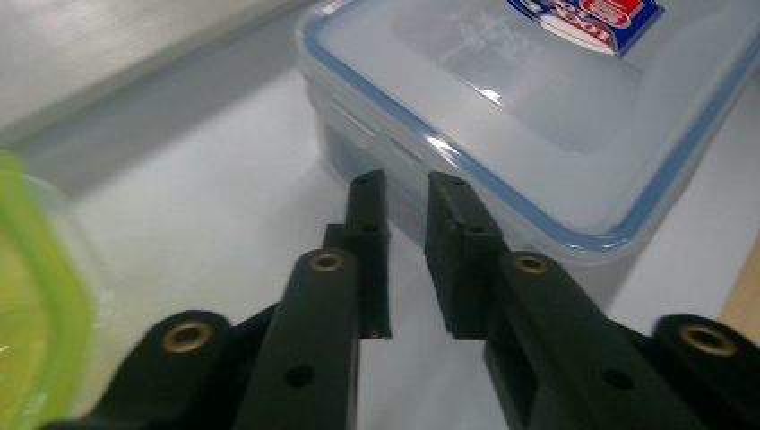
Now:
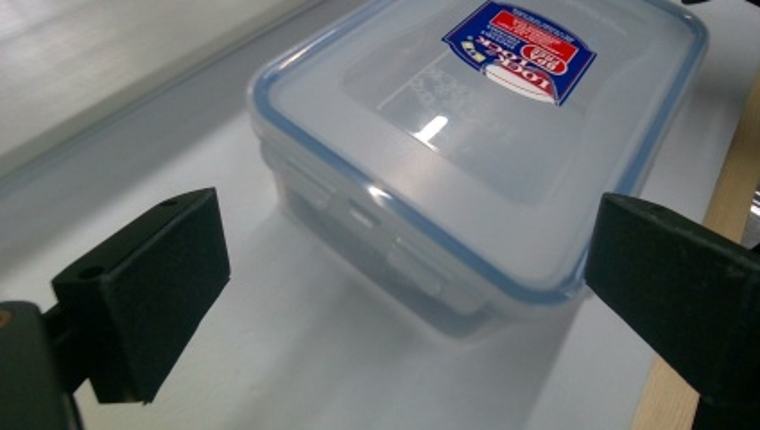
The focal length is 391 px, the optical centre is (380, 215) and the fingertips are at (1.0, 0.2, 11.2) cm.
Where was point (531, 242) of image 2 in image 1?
[580, 190]
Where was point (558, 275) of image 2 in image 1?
[607, 223]
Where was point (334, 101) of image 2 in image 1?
[382, 43]
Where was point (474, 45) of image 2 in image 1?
out of view
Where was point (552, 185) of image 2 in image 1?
[606, 136]
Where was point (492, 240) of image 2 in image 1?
[537, 184]
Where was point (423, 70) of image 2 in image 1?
[475, 17]
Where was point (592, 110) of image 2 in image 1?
[655, 65]
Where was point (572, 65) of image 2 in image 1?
[637, 19]
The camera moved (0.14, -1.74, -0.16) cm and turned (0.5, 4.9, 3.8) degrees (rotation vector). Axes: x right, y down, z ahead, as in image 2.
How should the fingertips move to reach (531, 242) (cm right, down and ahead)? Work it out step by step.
In image 1: (580, 190)
Lens distortion: small
Corrected for the turn = (580, 190) rotated by (-0.5, -4.9, -3.8) degrees = (538, 183)
Shift in y = 183 - 242 = -59 px
Pixels from centre = 183 - 215 = -32 px
Depth = (focal length * move down - pixels from centre * move ahead) / shift = (391 * (-1.74) - (-32) * (-0.16)) / (-59) = (-680.34 - 5.12) / (-59) = -685.46 / (-59) = 11.6 cm
Right of the camera = (x - centre x) * depth / focal length = (531 - 380) * 11.6 / 391 = 4.5 cm
Down from the camera = (y - centre y) * depth / focal length = (242 - 215) * 11.6 / 391 = 0.8 cm
Offset = (right, down, depth) - fingertips = (4.5, 0.8, 11.6) - (1.0, 0.2, 11.2) = (3.5, 0.6, 0.4) cm
Between the fingers? maybe
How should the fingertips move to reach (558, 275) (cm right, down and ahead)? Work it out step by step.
In image 1: (607, 223)
Lens distortion: small
Corrected for the turn = (607, 223) rotated by (-0.5, -4.9, -3.8) degrees = (564, 213)
Shift in y = 213 - 275 = -62 px
Pixels from centre = 213 - 215 = -2 px
Depth = (focal length * move down - pixels from centre * move ahead) / shift = (391 * (-1.74) - (-2) * (-0.16)) / (-62) = (-680.34 - 0.32) / (-62) = -680.66 / (-62) = 11.0 cm
Right of the camera = (x - centre x) * depth / focal length = (558 - 380) * 11.0 / 391 = 5.0 cm
Down from the camera = (y - centre y) * depth / focal length = (275 - 215) * 11.0 / 391 = 1.7 cm
Offset = (right, down, depth) - fingertips = (5.0, 1.7, 11.0) - (1.0, 0.2, 11.2) = (4.0, 1.5, -0.2) cm
Between the fingers? maybe
